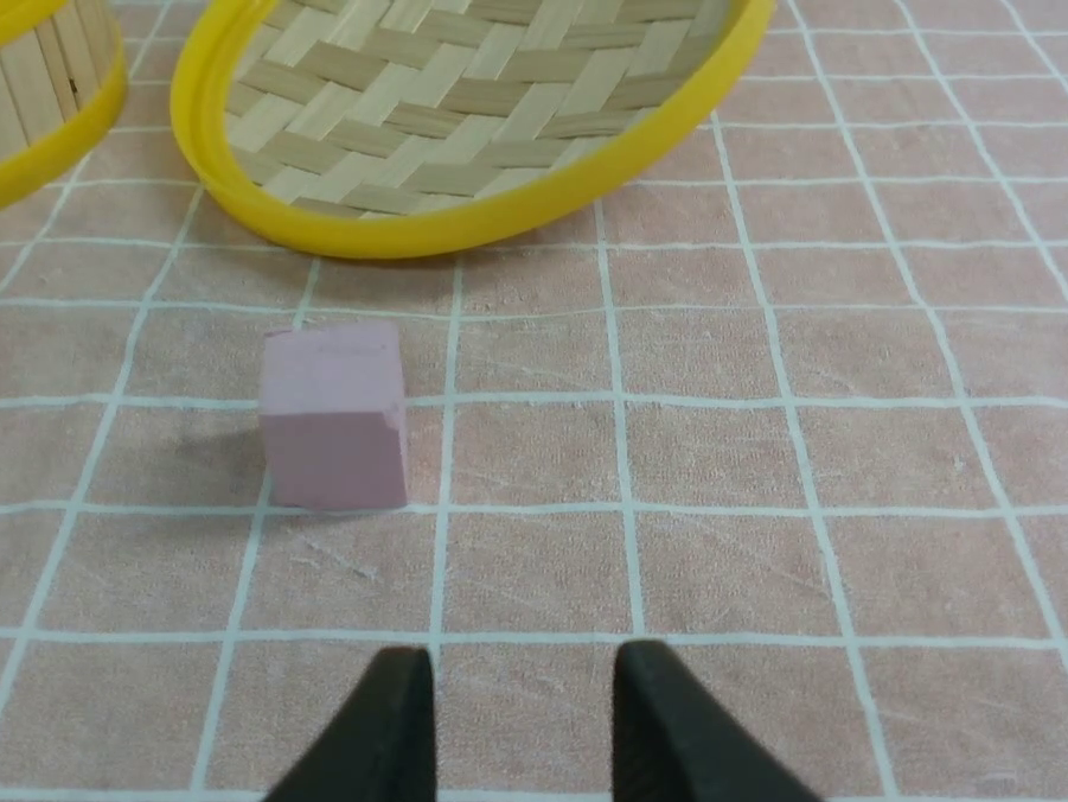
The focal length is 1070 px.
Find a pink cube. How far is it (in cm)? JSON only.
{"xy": [331, 371], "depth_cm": 26.9}
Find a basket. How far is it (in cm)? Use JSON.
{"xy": [404, 126], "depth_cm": 40.4}
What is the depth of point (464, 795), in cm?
22.7
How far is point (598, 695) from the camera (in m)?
0.24
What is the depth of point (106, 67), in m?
0.43
